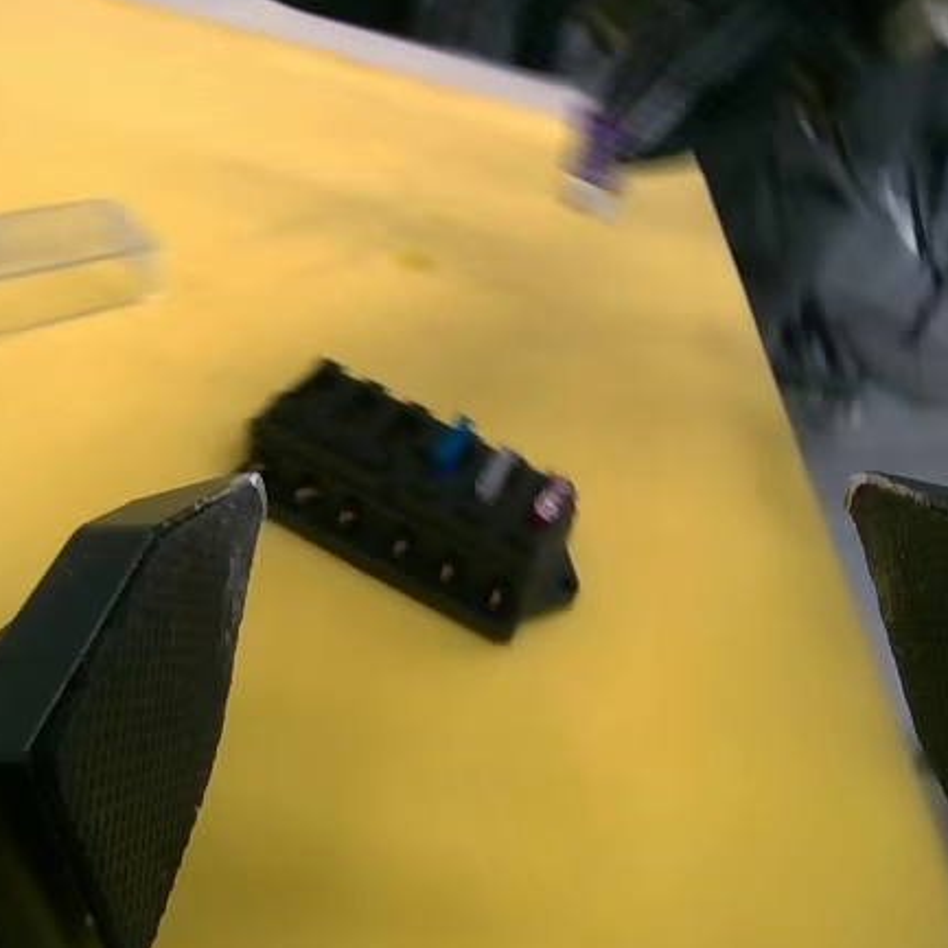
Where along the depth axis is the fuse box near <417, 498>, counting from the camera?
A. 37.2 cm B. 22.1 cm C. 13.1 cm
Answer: B
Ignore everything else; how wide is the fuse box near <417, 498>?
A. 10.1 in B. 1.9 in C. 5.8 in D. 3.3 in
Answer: B
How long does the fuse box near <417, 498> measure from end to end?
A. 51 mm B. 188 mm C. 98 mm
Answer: C
